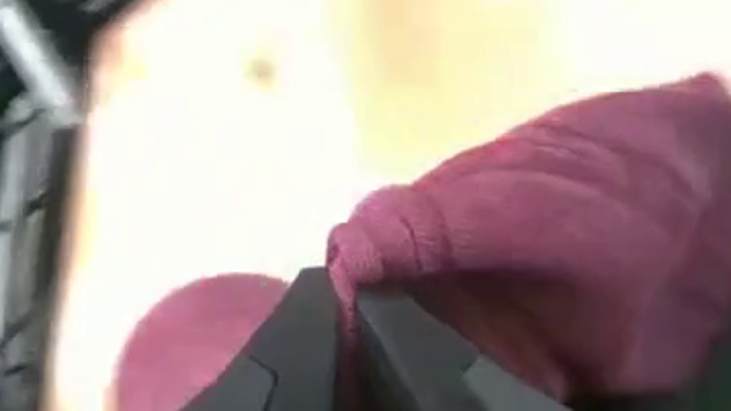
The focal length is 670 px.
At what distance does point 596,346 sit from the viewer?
12.2 cm

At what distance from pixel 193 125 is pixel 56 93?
0.226 meters

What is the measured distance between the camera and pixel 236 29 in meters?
0.519

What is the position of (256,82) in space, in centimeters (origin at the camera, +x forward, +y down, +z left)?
(46.9, -8.7, 7.8)

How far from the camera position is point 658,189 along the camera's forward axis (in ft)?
0.418

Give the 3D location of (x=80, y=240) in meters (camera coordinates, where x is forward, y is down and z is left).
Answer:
(0.532, 0.029, 0.236)

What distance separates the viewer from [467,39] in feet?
1.203

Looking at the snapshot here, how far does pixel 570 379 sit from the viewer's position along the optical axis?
0.404 ft

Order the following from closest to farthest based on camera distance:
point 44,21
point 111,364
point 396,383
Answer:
point 396,383
point 111,364
point 44,21

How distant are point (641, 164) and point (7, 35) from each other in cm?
66.4

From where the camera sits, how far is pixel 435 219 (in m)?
0.105

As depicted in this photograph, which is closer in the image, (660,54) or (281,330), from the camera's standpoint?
(281,330)

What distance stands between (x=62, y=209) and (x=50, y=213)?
0.012 meters

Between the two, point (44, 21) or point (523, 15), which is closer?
point (523, 15)

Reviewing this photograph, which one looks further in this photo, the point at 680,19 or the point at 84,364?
the point at 84,364

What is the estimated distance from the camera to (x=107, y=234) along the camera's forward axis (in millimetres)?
511

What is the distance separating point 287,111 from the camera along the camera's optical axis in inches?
17.07

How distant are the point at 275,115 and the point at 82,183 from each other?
23.6 centimetres

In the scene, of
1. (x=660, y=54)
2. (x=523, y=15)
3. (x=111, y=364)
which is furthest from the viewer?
(x=111, y=364)

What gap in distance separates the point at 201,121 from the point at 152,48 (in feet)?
0.501

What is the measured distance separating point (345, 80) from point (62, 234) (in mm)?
308

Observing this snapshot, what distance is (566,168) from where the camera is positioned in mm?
120

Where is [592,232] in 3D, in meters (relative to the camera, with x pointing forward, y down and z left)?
(0.117, 0.004, -0.037)
